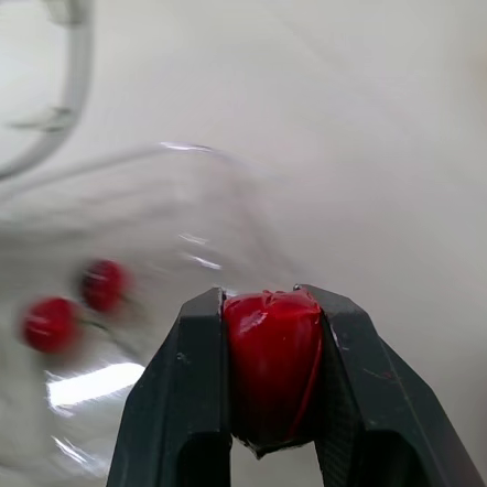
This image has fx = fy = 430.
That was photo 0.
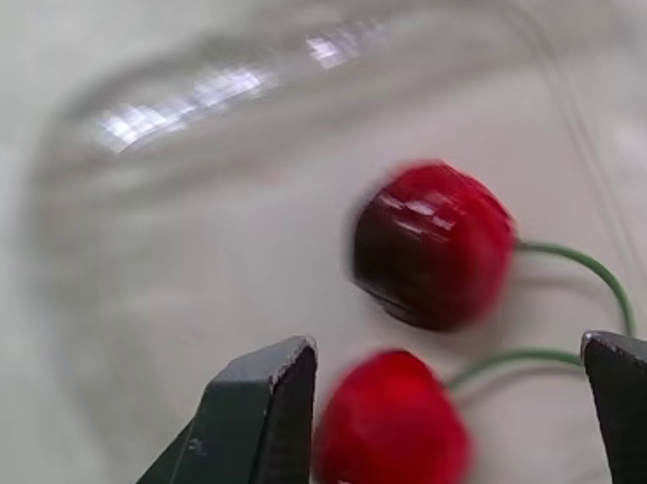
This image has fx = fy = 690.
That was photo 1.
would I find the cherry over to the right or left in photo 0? Left
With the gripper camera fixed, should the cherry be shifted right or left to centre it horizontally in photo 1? Left
